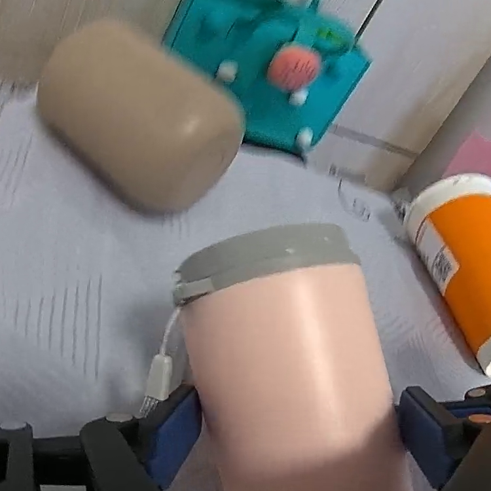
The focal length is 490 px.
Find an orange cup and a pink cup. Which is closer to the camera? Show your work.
Orange cup: at (459, 224), depth ≈ 33.1 cm
Pink cup: at (277, 321), depth ≈ 13.0 cm
Comparison: 13.0 < 33.1
Closer to the camera: pink cup
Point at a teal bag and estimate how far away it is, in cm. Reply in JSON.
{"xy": [292, 64], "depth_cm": 63.9}
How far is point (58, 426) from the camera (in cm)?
15.1
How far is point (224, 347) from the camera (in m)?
0.133
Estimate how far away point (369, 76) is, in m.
0.962
